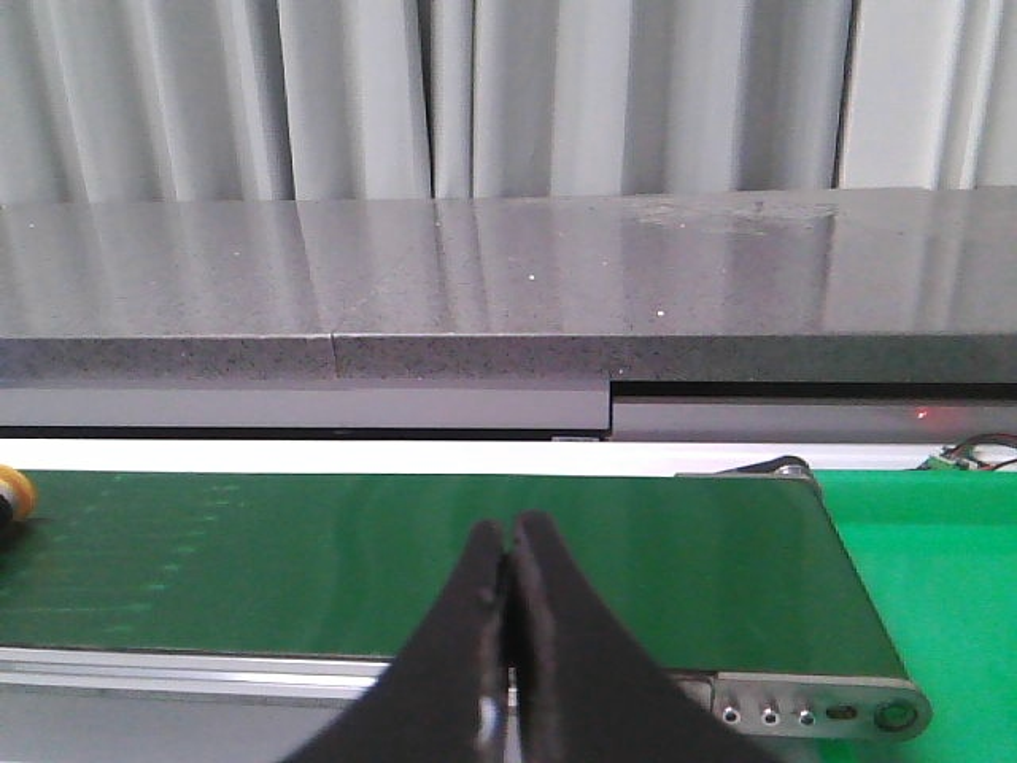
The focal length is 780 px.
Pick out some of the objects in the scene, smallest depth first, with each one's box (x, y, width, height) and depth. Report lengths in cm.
- green conveyor belt: [0, 472, 1017, 291]; 36.7 cm
- gray curtain: [0, 0, 1017, 203]; 126.8 cm

